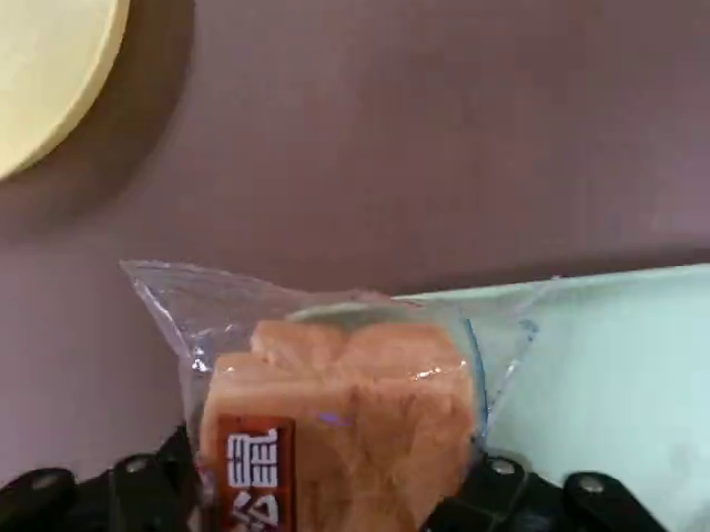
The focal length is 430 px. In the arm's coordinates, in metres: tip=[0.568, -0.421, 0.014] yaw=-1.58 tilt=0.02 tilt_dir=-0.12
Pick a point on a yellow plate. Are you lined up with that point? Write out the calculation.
Yellow plate: at (60, 44)
Where the gripper would land: (334, 411)
Error right in the image ≈ -0.098 m
Error up in the image ≈ 0.131 m
Image right, in the arm's axes = (cos(yaw), sin(yaw)) = (cos(-1.58), sin(-1.58)) = (-0.009, -1.000)
Image up, in the arm's axes = (-sin(yaw), cos(yaw)) = (1.000, -0.009)
Move = error right * image right + error up * image up = -0.098 * (-0.009, -1.000) + 0.131 * (1.000, -0.009) = (0.132, 0.097) m
New position = tip + move = (0.568, -0.421) + (0.132, 0.097) = (0.700, -0.324) m
Distance to move = sqrt(0.132^2 + 0.097^2) = 0.164 m
Lined up (within 0.02 m)? 0.164 >= 0.02, so no
